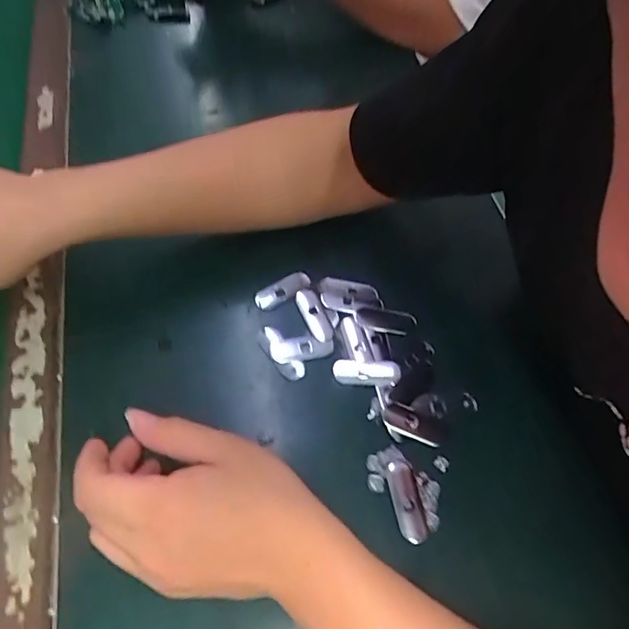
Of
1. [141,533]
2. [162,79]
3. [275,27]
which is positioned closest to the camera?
[141,533]

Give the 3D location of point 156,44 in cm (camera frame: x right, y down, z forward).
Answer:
(-19.3, -33.0, 61.6)

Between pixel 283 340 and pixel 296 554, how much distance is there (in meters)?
0.17

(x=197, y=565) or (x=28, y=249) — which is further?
(x=28, y=249)

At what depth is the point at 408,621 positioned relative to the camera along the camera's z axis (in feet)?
0.88

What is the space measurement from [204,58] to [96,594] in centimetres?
68.5

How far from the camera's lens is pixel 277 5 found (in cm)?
64.5

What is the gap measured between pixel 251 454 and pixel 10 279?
206 millimetres

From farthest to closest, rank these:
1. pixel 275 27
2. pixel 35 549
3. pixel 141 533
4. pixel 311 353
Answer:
pixel 275 27, pixel 311 353, pixel 35 549, pixel 141 533

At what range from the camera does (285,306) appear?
415mm

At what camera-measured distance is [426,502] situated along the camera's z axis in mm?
343

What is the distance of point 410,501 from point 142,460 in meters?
0.18

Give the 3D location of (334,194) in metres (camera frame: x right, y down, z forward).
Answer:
(0.016, -0.098, 0.412)

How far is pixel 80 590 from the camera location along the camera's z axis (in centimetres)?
32.0

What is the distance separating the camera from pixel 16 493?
0.34 meters

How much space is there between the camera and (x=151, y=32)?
0.59 meters

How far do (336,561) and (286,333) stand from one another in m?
0.18

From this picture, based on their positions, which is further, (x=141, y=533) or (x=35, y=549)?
(x=35, y=549)

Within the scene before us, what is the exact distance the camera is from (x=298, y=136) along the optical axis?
1.264 ft

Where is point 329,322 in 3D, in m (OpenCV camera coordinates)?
(0.012, 0.006, 0.409)

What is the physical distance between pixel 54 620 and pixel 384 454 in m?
0.23

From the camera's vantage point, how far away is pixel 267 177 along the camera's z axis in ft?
1.27

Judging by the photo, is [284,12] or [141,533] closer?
[141,533]
